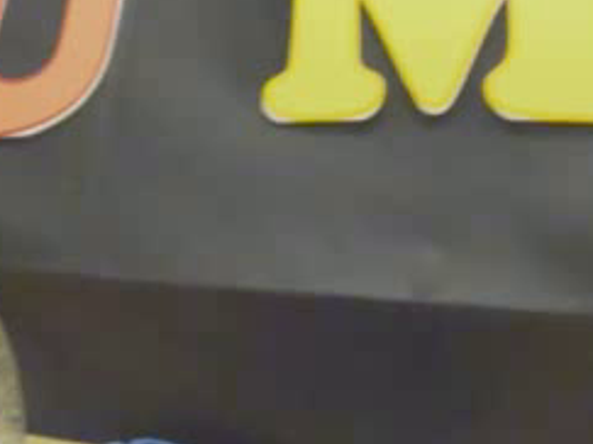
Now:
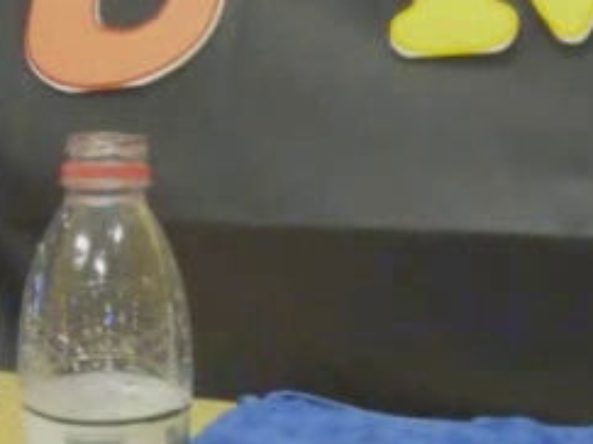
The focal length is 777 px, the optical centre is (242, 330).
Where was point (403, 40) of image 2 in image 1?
[274, 104]
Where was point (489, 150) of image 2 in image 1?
[346, 214]
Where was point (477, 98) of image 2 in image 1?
[339, 164]
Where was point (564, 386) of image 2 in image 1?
[410, 439]
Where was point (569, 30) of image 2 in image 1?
[432, 101]
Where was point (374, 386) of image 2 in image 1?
[231, 434]
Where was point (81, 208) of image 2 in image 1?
out of view
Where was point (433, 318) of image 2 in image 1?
[286, 372]
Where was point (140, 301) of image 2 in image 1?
out of view
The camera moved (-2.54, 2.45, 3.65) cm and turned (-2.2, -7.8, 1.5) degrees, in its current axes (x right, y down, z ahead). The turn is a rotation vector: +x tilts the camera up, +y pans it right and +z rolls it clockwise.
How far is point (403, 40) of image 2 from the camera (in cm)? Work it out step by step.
Match in image 1: (274, 104)
Lens distortion: too large to triangulate
Estimated depth ~ 61.1 cm
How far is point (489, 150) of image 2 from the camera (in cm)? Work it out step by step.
Match in image 1: (346, 214)
Lens distortion: too large to triangulate
Estimated depth ~ 57.7 cm
